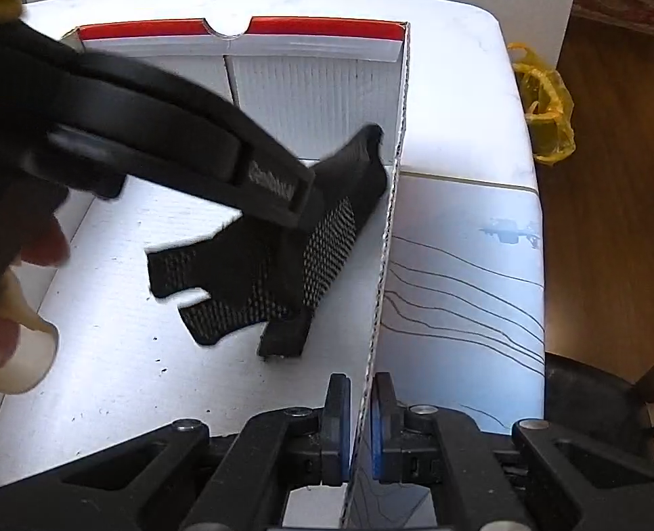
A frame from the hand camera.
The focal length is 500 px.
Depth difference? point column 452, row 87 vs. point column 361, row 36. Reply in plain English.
The extra depth of point column 452, row 87 over point column 361, row 36 is 134 mm.
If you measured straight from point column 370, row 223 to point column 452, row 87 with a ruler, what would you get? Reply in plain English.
The distance of point column 370, row 223 from point column 452, row 87 is about 160 mm.
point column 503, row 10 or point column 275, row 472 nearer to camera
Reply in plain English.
Between point column 503, row 10 and point column 275, row 472, the one that comes first in depth is point column 275, row 472.
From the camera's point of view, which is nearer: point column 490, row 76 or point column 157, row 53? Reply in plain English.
Of the two, point column 490, row 76 and point column 157, row 53, the one nearest the camera is point column 157, row 53.
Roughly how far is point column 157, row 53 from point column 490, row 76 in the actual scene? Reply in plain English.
Between point column 157, row 53 and point column 490, row 76, the distance is 264 mm.
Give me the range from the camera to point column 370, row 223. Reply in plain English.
Relative to the camera, point column 370, row 223 sits at a depth of 295 mm.
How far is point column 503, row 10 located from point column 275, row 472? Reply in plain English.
Measured point to point, point column 503, row 10 and point column 275, row 472 are 1287 mm apart.
